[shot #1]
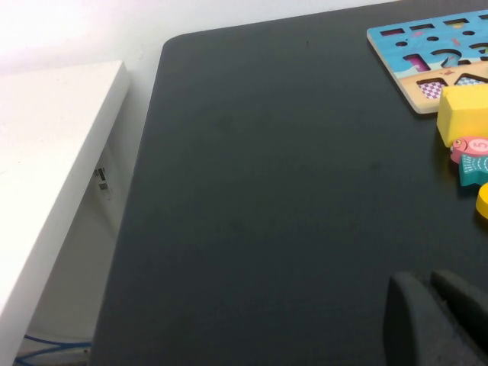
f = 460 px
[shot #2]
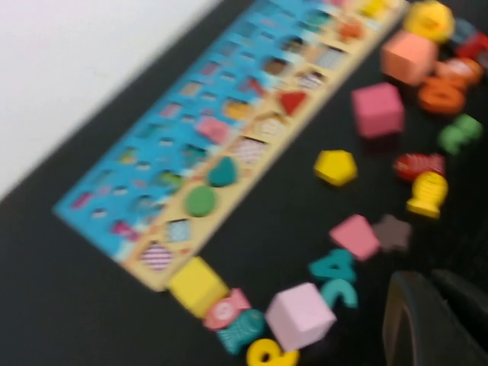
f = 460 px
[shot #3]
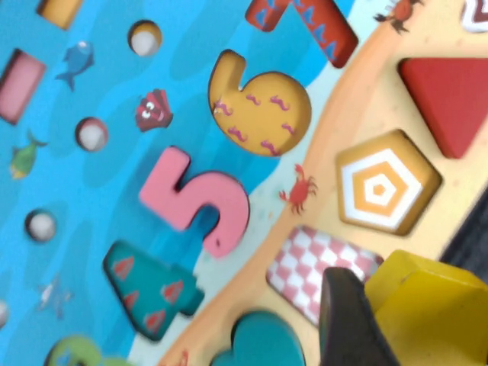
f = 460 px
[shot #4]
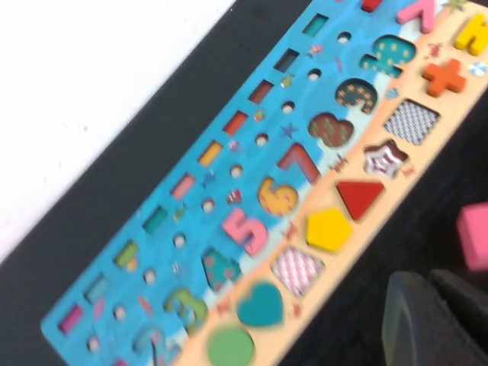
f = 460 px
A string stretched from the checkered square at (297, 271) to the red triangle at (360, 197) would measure 0.076 meters.
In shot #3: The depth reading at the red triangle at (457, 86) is 0.151 meters.
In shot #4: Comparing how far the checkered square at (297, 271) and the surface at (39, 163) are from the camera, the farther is the surface at (39, 163).
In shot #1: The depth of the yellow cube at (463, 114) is 0.355 meters.
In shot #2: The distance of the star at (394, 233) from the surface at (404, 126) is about 0.130 meters.
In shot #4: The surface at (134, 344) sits 0.378 meters from the camera.
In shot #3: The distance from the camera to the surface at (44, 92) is 0.168 meters.
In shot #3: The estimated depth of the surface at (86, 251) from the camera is 0.171 meters.
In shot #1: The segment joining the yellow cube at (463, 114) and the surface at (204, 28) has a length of 0.392 meters.
